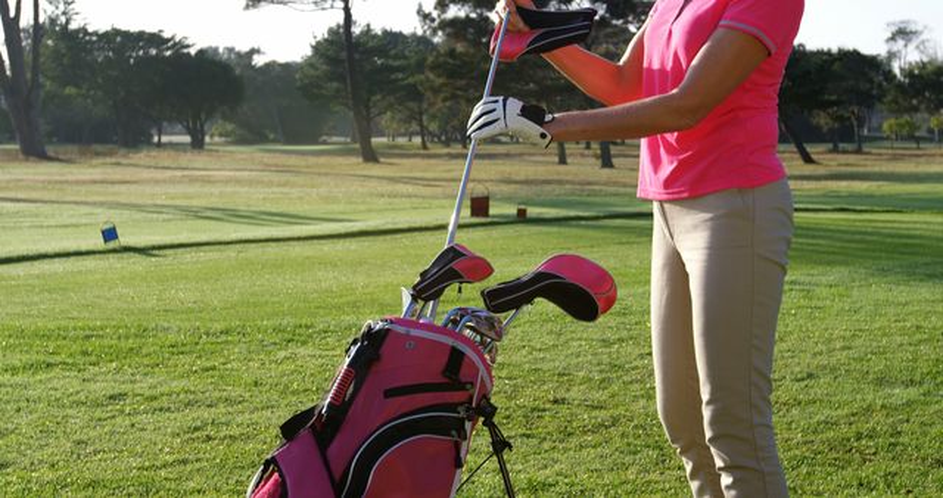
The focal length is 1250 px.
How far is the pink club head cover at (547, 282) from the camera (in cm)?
303.7
